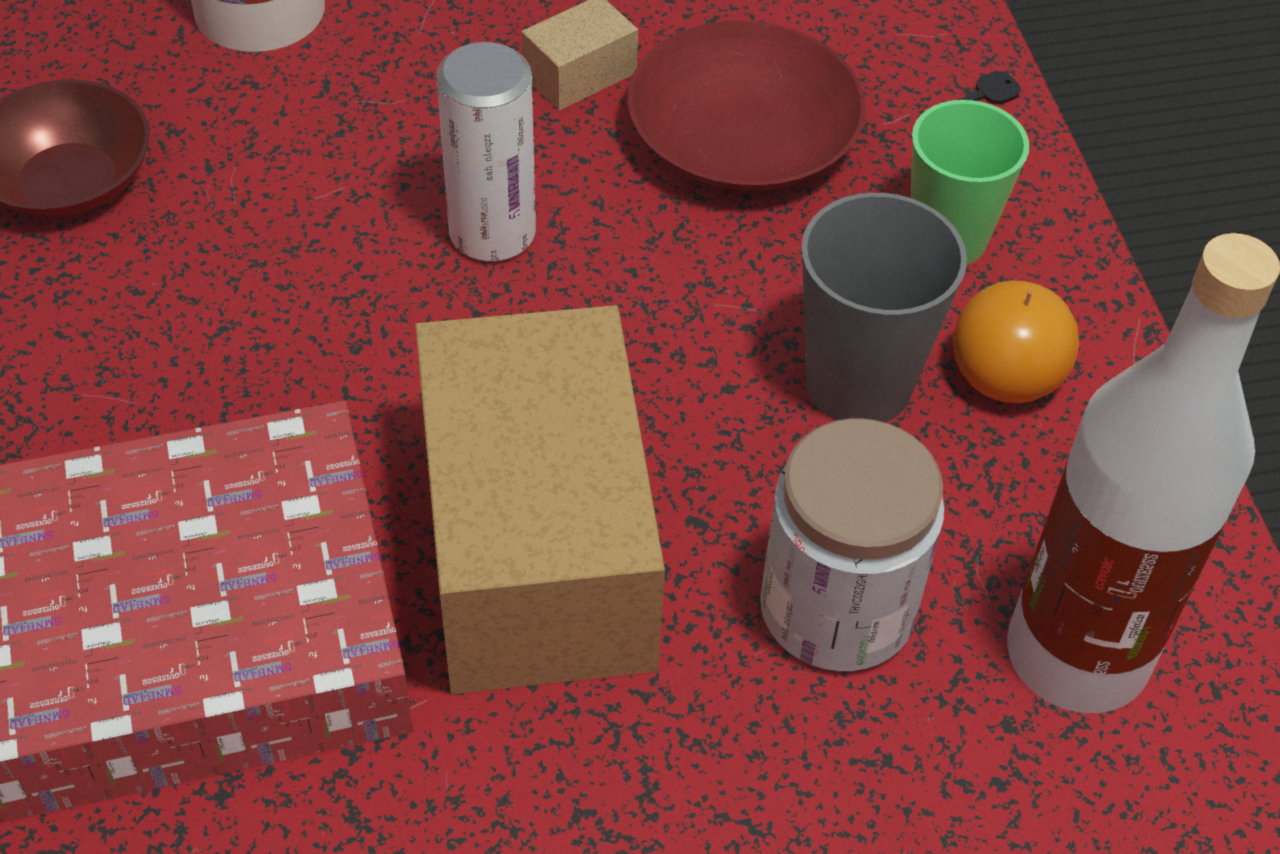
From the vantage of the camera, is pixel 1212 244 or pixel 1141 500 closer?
pixel 1212 244

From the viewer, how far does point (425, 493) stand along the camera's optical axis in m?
1.029

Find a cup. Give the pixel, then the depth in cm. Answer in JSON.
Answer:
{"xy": [971, 154], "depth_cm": 113.4}

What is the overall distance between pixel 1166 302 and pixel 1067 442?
4.410ft

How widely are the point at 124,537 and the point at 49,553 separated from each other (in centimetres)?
3.7

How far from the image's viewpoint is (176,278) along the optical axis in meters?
1.119

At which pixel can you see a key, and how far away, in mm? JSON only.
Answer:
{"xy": [995, 88], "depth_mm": 1235}

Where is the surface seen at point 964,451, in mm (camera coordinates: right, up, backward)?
(184, -14, -1056)

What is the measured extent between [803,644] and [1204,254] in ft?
1.018

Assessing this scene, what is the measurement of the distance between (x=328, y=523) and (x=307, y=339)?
184 mm

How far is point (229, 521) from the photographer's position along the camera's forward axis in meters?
0.943

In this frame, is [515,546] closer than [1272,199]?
Yes

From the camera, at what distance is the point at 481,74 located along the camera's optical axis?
1.039 m

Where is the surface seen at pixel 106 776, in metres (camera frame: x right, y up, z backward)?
(-0.256, -0.168, -0.895)

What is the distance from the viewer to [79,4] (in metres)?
1.267

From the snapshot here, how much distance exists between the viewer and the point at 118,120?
1174 mm

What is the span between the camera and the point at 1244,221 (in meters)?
2.419

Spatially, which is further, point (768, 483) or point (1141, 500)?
point (768, 483)

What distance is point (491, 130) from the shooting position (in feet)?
3.423
